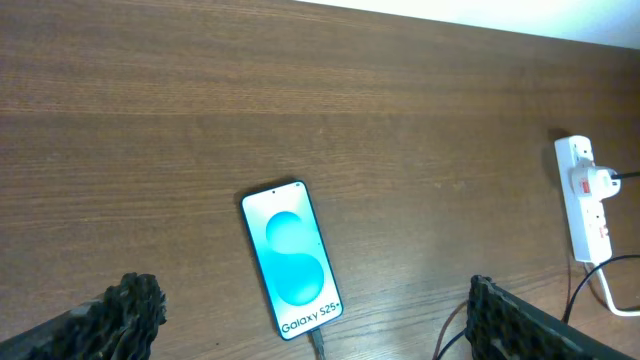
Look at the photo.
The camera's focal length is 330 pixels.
Operator: Where's the phone at (298, 279) relative to the claw, left or right?
A. right B. left
Robot: B. left
Operator: If the hand keeps moving straight where it points, how far until the fingertips are level with the phone at (298, 279)?
A. 19.6 cm B. 34.8 cm
Robot: A. 19.6 cm
